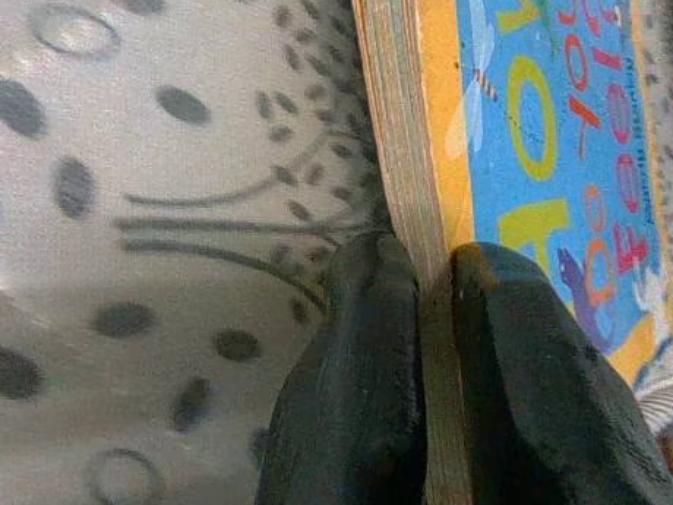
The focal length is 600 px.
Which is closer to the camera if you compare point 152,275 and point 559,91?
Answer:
point 152,275
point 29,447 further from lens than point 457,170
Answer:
No
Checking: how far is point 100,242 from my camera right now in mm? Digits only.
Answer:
87
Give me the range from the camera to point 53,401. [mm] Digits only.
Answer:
82
